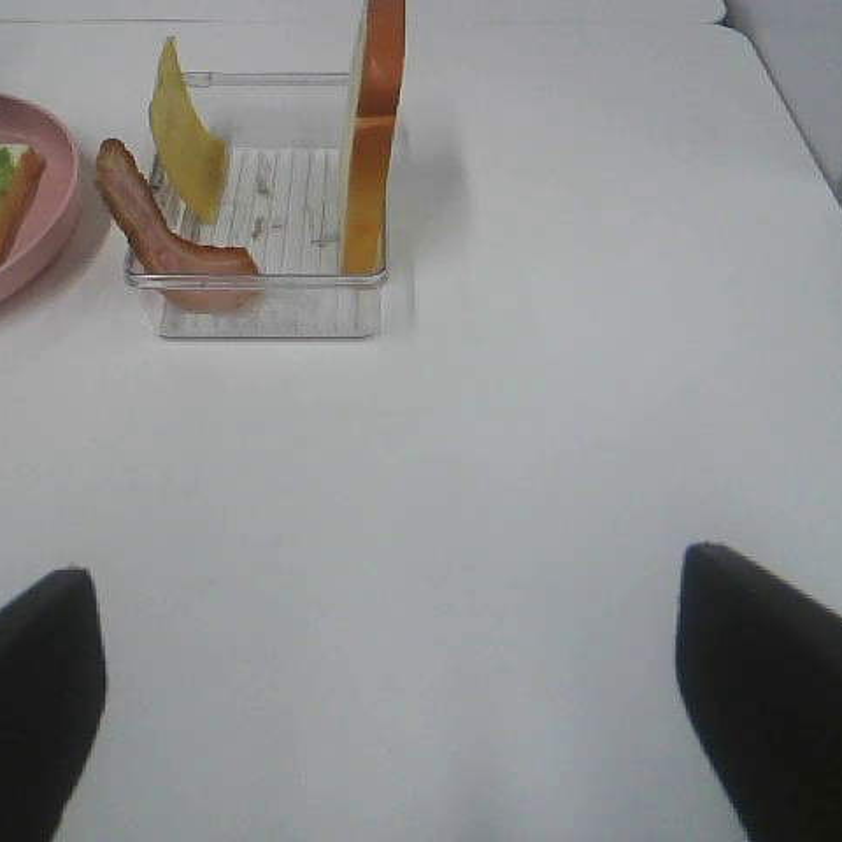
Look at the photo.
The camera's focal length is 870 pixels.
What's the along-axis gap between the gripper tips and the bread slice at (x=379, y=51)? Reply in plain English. Moving straight along its axis, the tool tip reaches the level of the bread slice at (x=379, y=51) after 13.2 inches.
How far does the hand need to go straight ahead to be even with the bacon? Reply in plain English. Measured along the approach axis, the fingertips are short of the bacon by 13.7 inches.
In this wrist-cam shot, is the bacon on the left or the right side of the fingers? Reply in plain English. From the hand's current position, the bacon is to the left.
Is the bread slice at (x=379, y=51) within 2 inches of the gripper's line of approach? no
